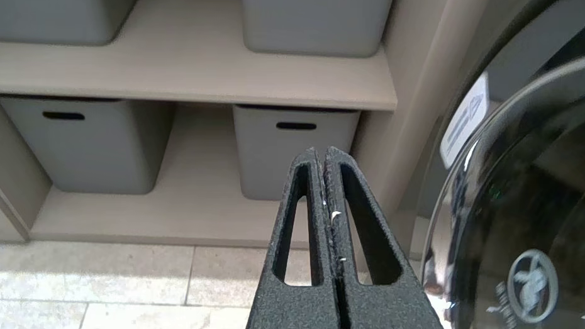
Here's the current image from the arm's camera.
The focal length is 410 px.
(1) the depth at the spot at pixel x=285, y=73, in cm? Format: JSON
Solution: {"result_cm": 66.4}
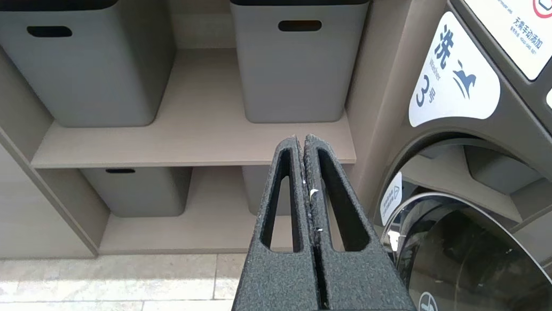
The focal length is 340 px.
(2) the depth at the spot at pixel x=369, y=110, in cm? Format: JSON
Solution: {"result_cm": 65.5}
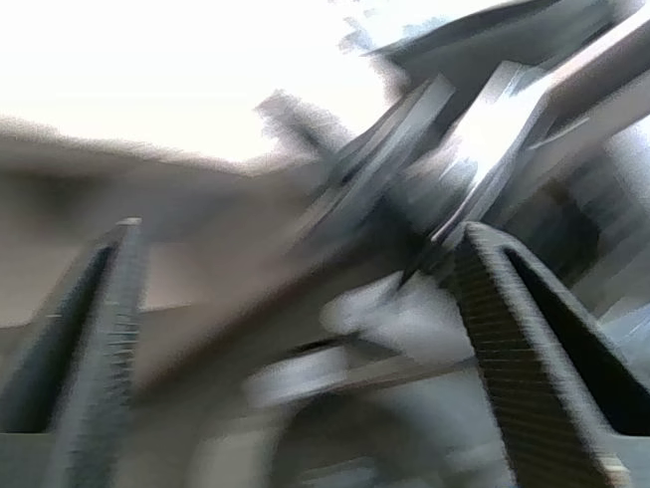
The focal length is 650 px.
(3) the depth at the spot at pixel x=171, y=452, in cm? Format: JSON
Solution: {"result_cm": 106.5}
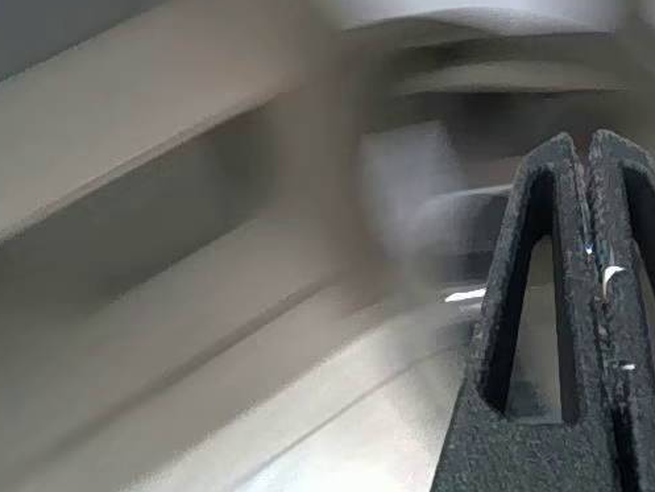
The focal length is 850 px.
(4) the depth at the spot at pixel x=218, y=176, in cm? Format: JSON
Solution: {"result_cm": 95.8}
